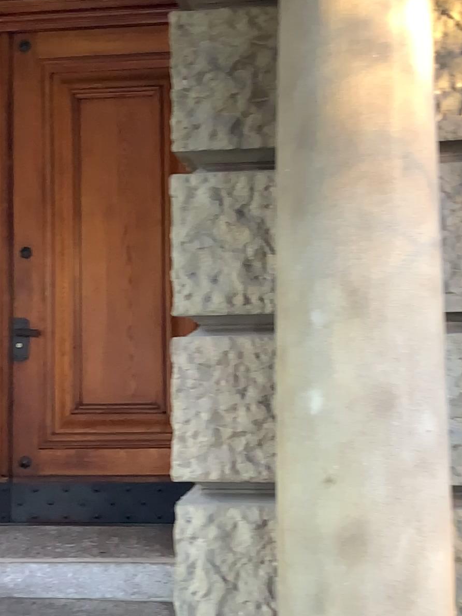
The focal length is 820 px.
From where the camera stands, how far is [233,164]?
2558 mm

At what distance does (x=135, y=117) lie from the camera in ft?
14.1

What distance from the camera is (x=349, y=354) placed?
1821 millimetres

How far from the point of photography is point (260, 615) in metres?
2.49

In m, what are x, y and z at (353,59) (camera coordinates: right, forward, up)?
(0.28, 1.86, 0.56)

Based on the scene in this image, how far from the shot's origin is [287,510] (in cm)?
188

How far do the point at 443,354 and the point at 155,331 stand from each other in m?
2.08

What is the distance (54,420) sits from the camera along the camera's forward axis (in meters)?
4.31

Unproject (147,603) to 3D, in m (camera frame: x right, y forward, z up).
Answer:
(-0.34, 3.39, -1.21)

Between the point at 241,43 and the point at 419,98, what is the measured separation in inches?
33.5

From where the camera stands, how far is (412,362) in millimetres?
1836

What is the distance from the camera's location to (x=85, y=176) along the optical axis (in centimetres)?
434

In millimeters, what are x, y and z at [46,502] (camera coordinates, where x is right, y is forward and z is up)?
(-938, 4231, -991)

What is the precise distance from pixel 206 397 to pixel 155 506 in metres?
1.81

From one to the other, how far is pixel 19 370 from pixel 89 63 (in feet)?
5.44

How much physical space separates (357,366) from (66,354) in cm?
275

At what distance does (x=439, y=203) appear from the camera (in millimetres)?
2443

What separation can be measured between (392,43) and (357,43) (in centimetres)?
9
